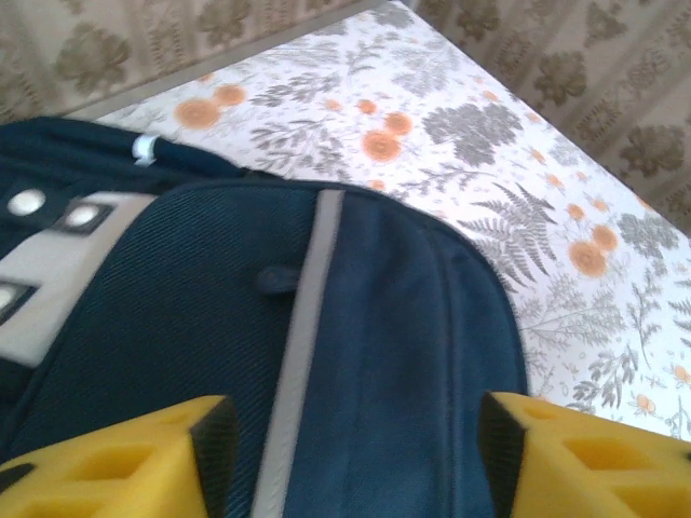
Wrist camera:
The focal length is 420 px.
- What distance is pixel column 354, row 215 from the camera at? Tell me briefly.
- Looks like 19.5 centimetres.
- Tell me the depth offset from pixel column 323, row 208 to pixel column 120, row 57. Tell me briefly.
- Close to 18.6 centimetres.
- Looking at this photo, what's the depth of pixel column 471, row 277? Answer in a sentence.
- The depth is 19.0 centimetres.
- Estimate how far from the lens pixel column 136, row 52 is. Tell me briefly.
- Maybe 39.0 centimetres.
